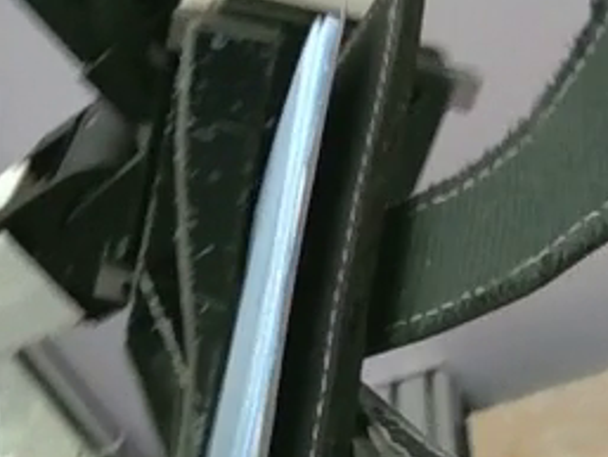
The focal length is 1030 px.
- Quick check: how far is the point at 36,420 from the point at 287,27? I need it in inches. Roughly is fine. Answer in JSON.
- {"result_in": 27}
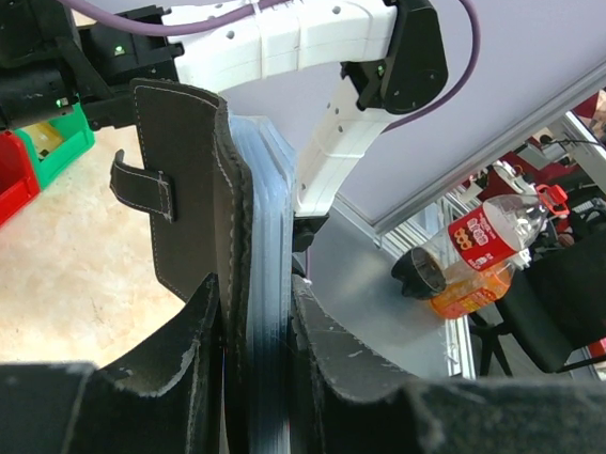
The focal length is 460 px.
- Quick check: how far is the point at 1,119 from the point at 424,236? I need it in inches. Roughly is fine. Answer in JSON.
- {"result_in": 40}
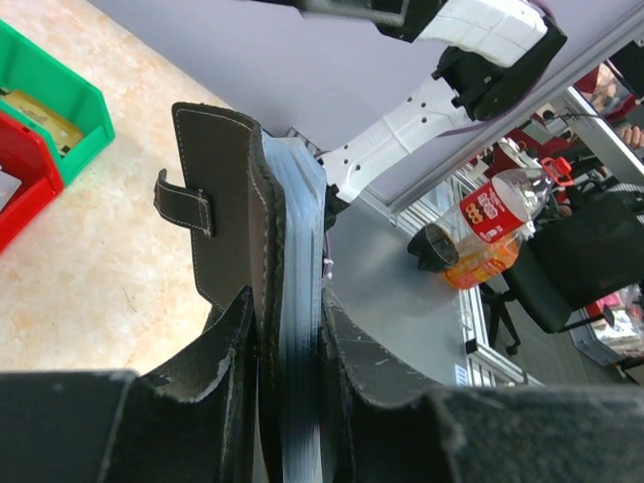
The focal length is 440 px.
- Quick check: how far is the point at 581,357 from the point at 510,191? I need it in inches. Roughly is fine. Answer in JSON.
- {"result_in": 133}
